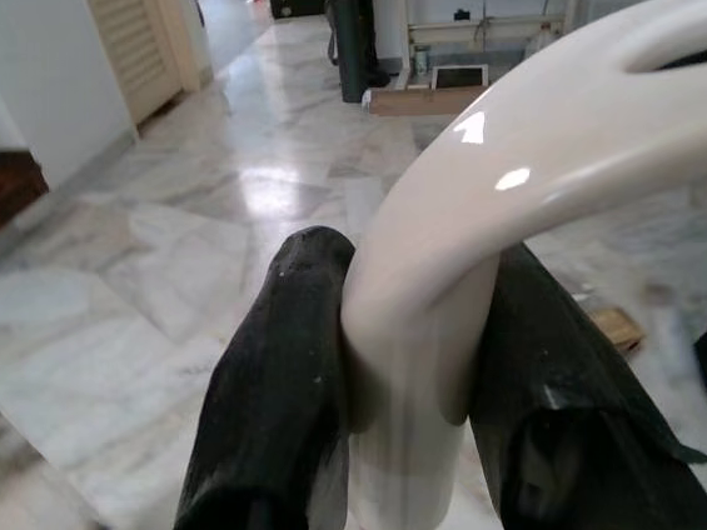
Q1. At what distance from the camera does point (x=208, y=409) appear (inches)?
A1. 2.4 in.

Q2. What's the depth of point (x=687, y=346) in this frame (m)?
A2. 1.019 m, roughly.

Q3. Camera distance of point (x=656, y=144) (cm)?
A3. Approximately 6.1 cm.

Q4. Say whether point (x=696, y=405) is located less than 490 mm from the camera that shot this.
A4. No

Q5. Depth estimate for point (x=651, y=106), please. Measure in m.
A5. 0.062 m from the camera.

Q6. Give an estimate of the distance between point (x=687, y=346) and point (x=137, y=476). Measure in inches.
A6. Close to 42.5 in.

